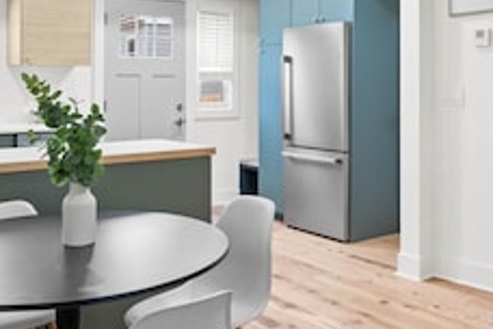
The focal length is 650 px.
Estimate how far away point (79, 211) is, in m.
2.164
